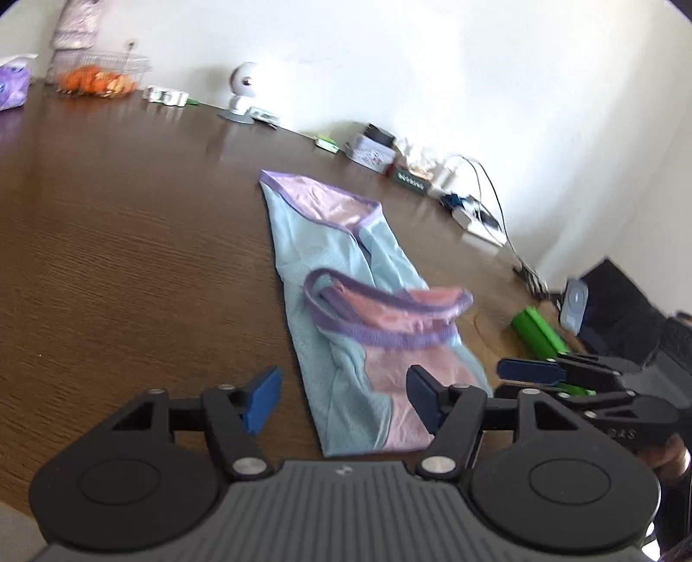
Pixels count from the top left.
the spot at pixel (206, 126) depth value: 19.4 in.
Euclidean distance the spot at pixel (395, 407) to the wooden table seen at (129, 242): 9.0 in.
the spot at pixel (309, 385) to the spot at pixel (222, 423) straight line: 4.6 in.
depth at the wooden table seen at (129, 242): 8.3 in.
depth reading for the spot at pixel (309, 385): 7.5 in.
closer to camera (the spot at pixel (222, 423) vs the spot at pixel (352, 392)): The spot at pixel (222, 423).
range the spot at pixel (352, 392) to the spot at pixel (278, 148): 19.5 in.
